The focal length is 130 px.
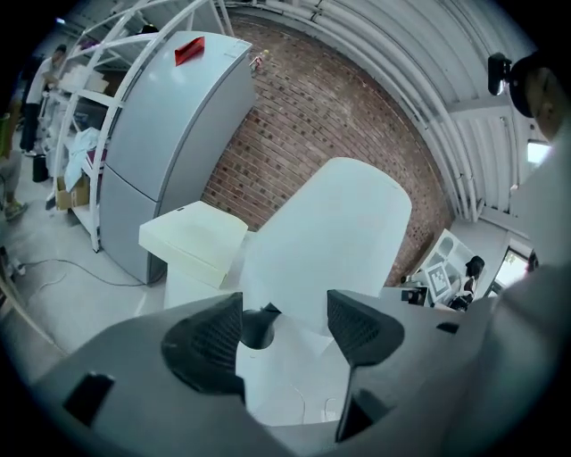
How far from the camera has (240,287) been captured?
35.1cm

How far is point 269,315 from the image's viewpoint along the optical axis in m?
0.25

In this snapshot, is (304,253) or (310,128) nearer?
(304,253)

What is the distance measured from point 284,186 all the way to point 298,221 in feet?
3.41

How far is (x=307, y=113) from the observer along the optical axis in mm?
931

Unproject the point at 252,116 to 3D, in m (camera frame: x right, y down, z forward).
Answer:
(-0.288, -0.906, 0.900)

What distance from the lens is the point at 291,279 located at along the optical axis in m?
0.12

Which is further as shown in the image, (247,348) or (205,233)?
(205,233)

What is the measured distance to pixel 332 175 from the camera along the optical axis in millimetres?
145

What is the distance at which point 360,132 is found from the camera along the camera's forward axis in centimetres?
101.3

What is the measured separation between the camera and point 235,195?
3.611 feet

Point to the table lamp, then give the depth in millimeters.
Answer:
(330, 233), 124 millimeters

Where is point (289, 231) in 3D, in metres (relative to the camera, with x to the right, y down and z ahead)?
(0.002, 0.004, 0.141)

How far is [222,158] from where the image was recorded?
0.99m

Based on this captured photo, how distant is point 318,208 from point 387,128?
65.14 inches

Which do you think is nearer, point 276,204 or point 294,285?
point 294,285

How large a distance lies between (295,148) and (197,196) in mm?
886

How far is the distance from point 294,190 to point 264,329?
1.05 meters
